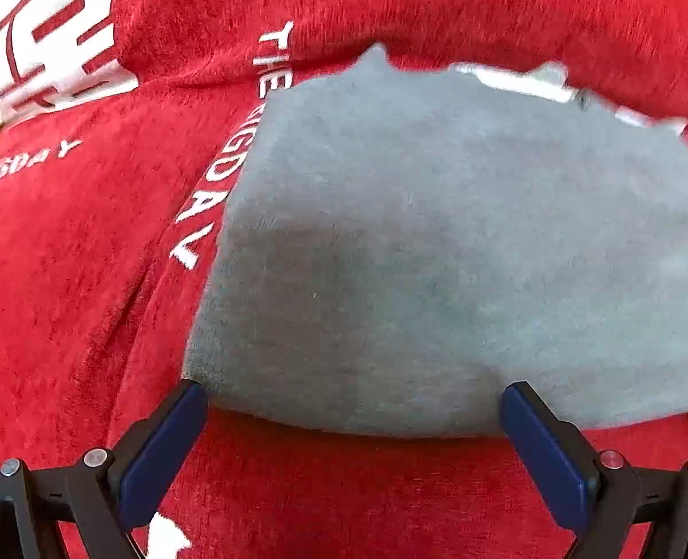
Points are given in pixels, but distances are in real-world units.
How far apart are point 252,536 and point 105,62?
417mm

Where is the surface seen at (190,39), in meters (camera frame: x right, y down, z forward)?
(-0.146, -0.226, 0.254)

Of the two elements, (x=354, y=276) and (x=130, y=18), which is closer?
(x=354, y=276)

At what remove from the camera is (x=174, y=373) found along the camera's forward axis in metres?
0.159

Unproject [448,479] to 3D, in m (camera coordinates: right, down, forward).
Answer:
(0.042, 0.081, 0.123)

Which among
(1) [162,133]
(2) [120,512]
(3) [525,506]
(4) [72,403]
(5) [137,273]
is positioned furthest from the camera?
(1) [162,133]

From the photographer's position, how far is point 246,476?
12.7 cm

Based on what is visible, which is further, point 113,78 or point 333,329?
point 113,78

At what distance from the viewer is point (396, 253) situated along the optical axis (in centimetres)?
15.4

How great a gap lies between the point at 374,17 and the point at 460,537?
34.0 centimetres

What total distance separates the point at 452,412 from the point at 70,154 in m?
0.368

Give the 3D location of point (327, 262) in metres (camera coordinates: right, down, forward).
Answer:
(-0.007, -0.007, 0.153)

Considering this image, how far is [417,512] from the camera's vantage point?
11.6 cm

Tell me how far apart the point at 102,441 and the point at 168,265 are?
0.113m

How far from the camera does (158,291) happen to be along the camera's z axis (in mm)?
190

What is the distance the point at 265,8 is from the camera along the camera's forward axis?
0.769 feet

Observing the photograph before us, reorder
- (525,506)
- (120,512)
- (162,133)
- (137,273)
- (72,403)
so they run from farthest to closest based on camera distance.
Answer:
(162,133) > (137,273) > (72,403) > (525,506) > (120,512)

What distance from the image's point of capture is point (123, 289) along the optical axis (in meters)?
0.189

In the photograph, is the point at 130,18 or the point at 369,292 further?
the point at 130,18

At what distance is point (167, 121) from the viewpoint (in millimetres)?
284

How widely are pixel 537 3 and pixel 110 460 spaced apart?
1.205 ft

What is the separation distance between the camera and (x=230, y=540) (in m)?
0.111
